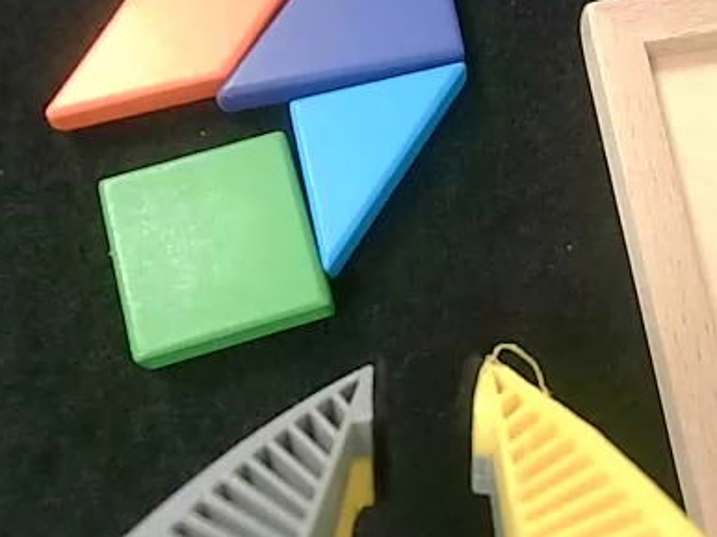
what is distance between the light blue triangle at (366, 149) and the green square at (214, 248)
32 mm.
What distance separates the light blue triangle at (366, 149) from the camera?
151 mm.
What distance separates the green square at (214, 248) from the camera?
148 mm.
